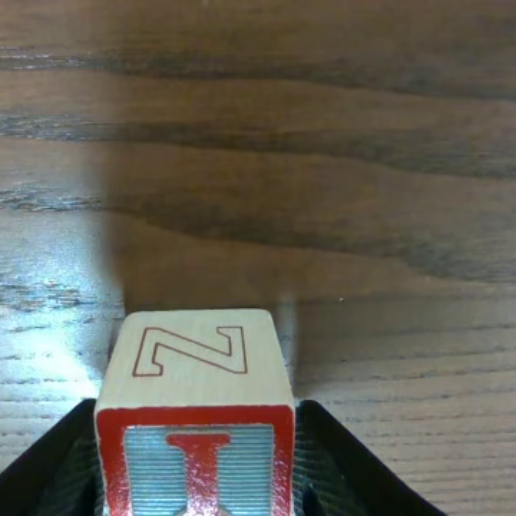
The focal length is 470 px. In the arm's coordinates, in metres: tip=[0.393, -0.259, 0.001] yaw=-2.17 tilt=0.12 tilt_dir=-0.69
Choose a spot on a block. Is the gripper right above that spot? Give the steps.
Block: pixel (194, 416)
Spot straight below the gripper: (190, 423)
Error right in the picture ≈ 0.000 m
Error up in the picture ≈ 0.017 m
Picture right, in the arm's axes = (cos(yaw), sin(yaw)) = (cos(-2.17), sin(-2.17)) = (-0.564, -0.826)
Picture up, in the arm's axes = (-sin(yaw), cos(yaw)) = (0.826, -0.564)
Move = error right × picture right + error up × picture up = 0.000 × (-0.564, -0.826) + 0.017 × (0.826, -0.564) = (0.014, -0.010) m
Target = tip + move = (0.393, -0.259) + (0.014, -0.010) = (0.407, -0.269) m
Distance to move = √(0.014² + (-0.010)²) = 0.017 m
Lined up (within 0.02 m)? 0.017 < 0.02, so yes
